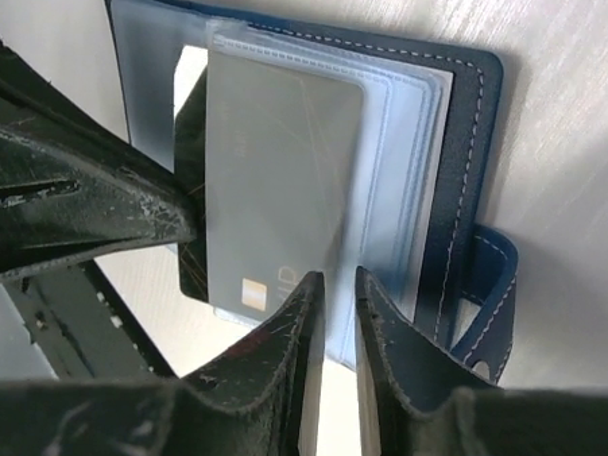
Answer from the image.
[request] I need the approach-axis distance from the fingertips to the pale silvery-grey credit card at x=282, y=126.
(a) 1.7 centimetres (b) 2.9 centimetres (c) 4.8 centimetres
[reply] b
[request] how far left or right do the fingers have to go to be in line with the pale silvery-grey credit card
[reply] Left: 1.5 centimetres.
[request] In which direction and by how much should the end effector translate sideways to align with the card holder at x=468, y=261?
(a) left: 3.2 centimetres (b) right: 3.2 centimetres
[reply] b
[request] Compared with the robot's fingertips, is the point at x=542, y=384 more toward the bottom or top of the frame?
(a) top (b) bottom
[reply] b
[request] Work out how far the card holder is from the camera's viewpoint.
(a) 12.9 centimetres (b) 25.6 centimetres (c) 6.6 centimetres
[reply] a
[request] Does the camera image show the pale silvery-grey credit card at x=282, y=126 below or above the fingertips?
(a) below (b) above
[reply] b
